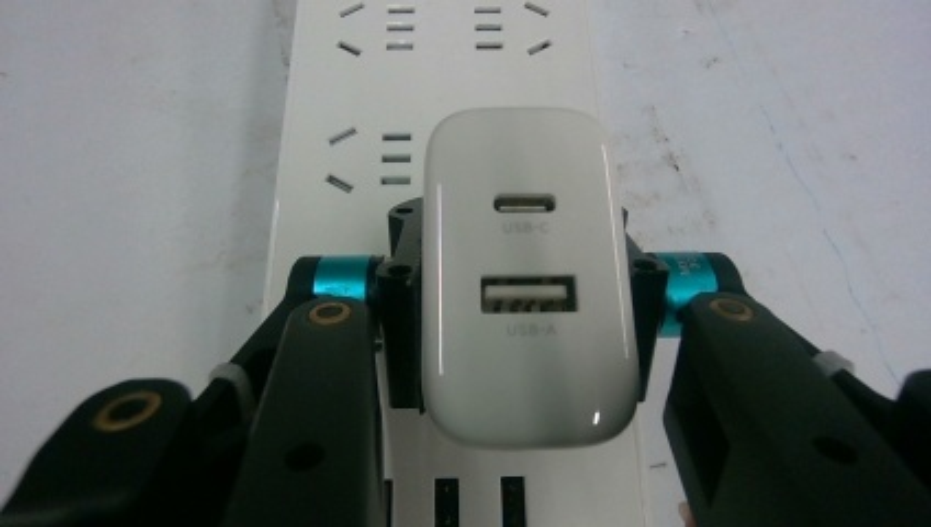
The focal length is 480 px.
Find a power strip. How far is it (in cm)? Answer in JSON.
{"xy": [405, 62], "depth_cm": 13.3}
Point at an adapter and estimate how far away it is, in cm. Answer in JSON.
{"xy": [532, 378], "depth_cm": 7.1}
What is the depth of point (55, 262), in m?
0.145
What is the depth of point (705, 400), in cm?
6.9
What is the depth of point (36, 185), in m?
0.152
